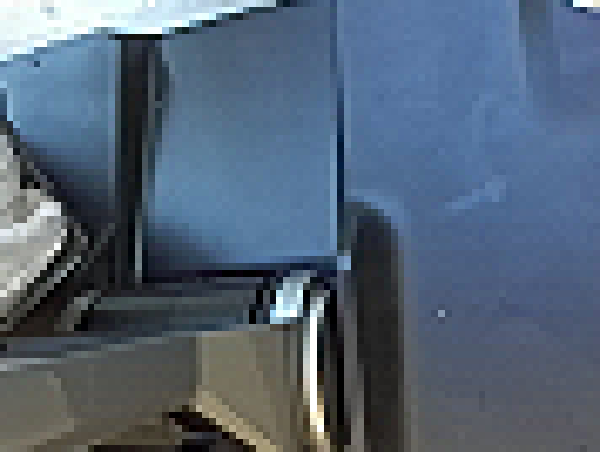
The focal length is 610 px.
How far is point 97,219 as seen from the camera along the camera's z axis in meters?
0.507

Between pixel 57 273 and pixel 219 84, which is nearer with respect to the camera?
pixel 57 273

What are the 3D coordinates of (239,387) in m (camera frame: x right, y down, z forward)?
(-0.031, 0.083, 0.304)

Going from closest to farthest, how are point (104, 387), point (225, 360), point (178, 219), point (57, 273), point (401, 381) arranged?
point (104, 387) < point (225, 360) < point (57, 273) < point (401, 381) < point (178, 219)

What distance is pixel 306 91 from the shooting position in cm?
47.8

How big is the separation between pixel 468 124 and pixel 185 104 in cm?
24.0

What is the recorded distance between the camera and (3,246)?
300mm

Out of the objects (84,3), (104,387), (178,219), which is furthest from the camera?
(84,3)

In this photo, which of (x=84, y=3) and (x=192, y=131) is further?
(x=84, y=3)

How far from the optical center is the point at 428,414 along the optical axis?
391 mm

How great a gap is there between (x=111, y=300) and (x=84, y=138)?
183mm

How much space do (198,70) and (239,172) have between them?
10.4cm

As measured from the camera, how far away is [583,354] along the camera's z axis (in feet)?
1.236

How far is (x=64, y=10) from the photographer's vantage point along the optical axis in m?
0.856

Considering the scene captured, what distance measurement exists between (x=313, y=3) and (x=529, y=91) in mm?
181

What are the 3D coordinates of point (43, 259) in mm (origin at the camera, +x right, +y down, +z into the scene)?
(-133, 18, 309)

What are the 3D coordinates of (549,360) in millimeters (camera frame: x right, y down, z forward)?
(154, 84, 381)

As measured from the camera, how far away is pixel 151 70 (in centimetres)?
54.9

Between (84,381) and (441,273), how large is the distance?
262 mm

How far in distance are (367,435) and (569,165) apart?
216 millimetres

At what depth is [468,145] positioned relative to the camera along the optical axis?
420 millimetres

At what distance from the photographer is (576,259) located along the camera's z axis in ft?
1.275

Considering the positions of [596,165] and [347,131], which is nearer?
[596,165]
